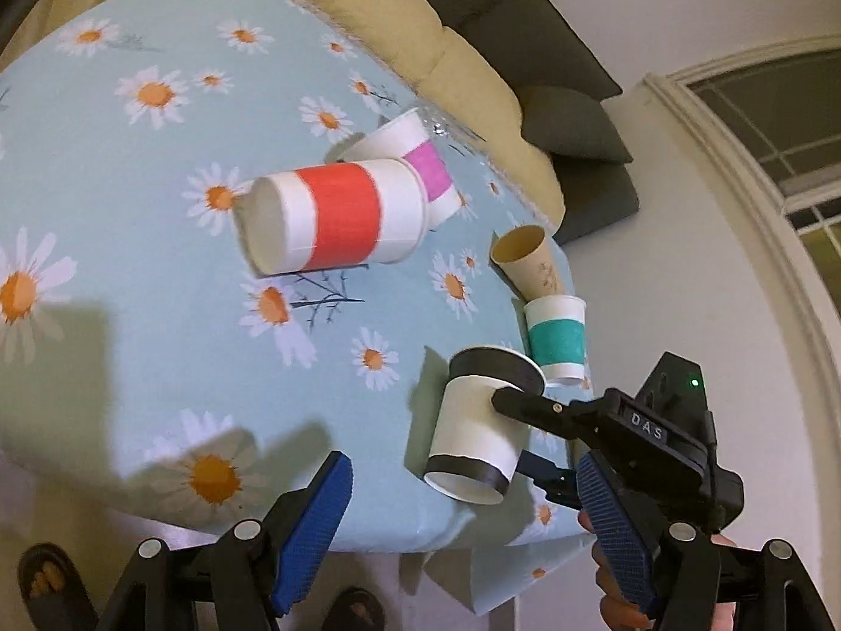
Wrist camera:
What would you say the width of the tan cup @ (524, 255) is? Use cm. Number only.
5.9
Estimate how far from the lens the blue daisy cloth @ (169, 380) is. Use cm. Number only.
12.7
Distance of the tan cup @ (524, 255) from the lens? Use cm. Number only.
42.9
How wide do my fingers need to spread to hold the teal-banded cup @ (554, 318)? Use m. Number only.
0.063
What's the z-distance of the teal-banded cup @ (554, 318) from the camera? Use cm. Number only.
39.9
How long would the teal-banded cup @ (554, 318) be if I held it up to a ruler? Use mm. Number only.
98
